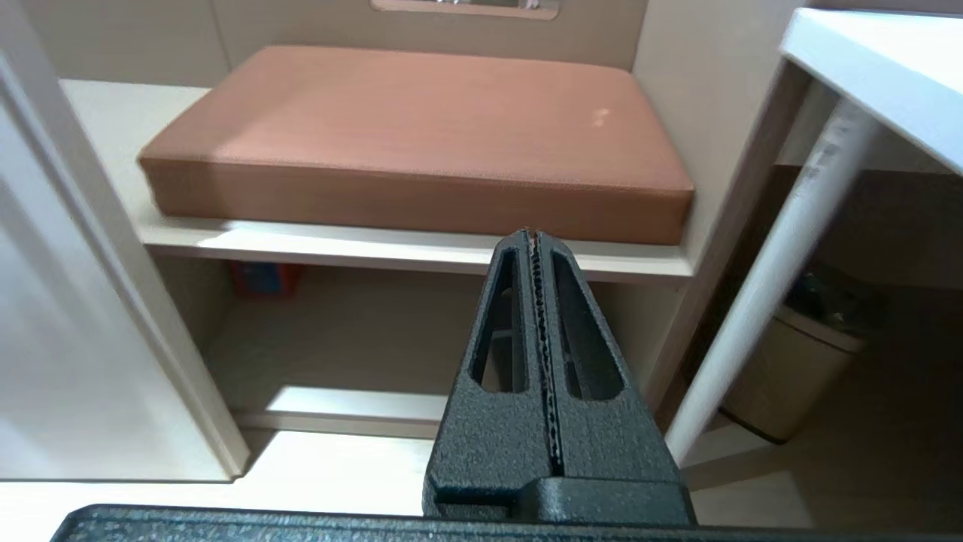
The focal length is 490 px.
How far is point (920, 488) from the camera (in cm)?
85.8
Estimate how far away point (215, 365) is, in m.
0.896
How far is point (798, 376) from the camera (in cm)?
80.2
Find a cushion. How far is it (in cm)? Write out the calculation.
Pixel: (422, 127)
Edge pixels: (166, 126), (679, 156)
Size in pixels = sqrt((679 - 166)^2 + (156 - 126)^2) = 514 px
Physical size ≈ 67.6 cm
Depth = focal length * physical size / size in pixels = 490 * 67.6 / 514 = 64.4 cm
